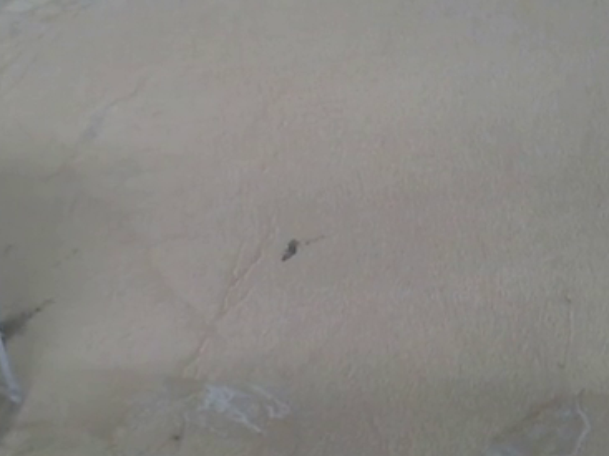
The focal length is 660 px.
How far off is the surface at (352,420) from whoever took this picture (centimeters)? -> 16.9
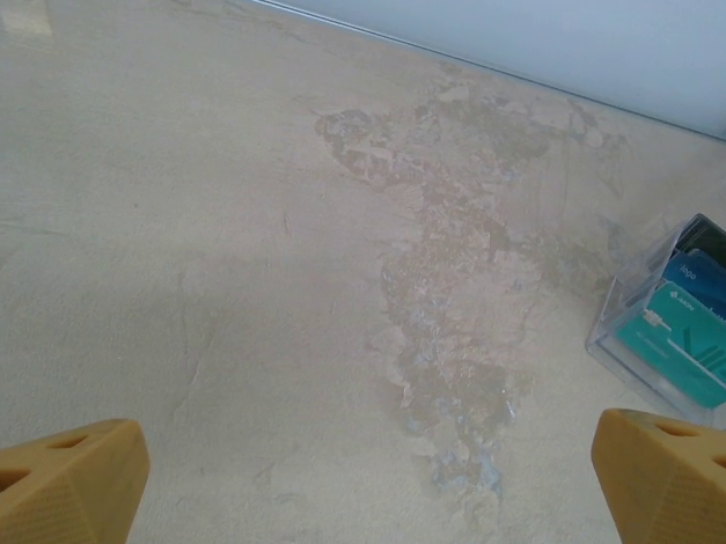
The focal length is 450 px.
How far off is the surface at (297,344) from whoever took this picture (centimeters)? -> 25.1
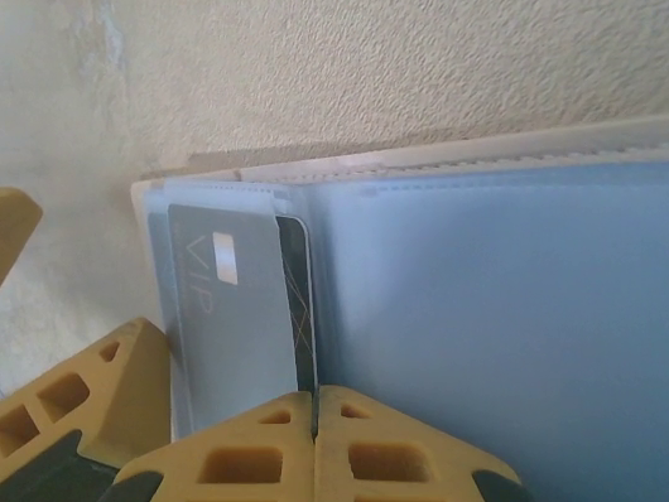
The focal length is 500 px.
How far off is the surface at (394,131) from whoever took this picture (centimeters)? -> 8.0
